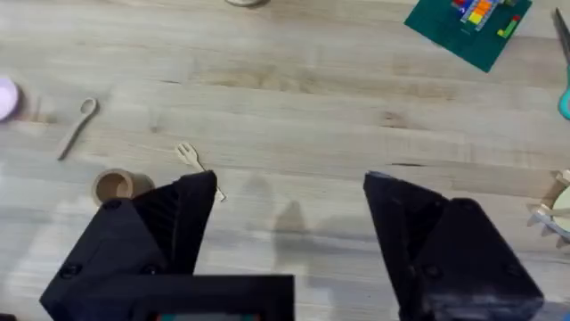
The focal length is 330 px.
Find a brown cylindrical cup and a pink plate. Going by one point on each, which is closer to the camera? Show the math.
Brown cylindrical cup: pixel (118, 183), depth ≈ 48.2 cm
Pink plate: pixel (9, 89), depth ≈ 53.3 cm
Depths: 48.2 < 53.3
Answer: brown cylindrical cup
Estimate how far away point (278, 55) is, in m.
0.548
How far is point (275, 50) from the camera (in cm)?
55.0
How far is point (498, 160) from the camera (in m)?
0.507
